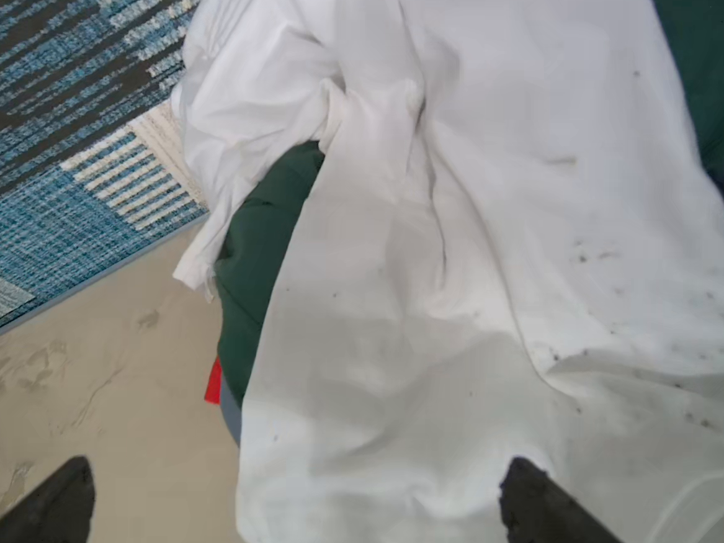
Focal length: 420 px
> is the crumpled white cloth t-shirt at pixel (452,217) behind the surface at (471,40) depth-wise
yes
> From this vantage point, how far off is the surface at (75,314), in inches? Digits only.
15
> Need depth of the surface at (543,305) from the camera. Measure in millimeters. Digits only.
239
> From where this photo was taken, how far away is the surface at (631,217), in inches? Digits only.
8
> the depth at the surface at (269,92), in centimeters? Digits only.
24
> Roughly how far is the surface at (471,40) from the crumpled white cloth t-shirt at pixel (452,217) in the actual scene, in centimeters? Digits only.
8
